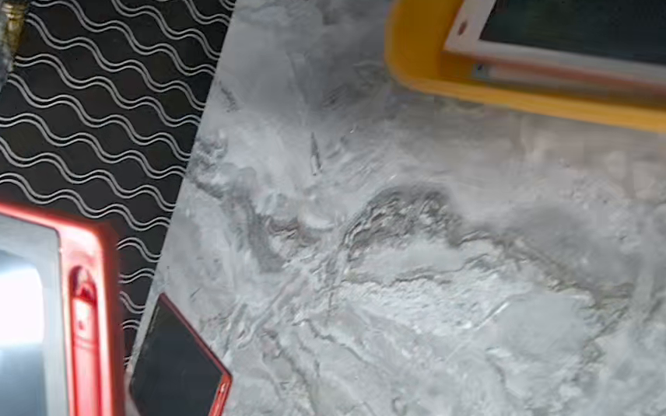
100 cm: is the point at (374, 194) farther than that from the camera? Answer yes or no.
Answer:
No.
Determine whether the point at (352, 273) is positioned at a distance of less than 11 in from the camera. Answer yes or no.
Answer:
No.
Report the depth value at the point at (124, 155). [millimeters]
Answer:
766
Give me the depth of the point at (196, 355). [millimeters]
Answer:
617
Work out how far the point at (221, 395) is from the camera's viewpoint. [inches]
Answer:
22.1
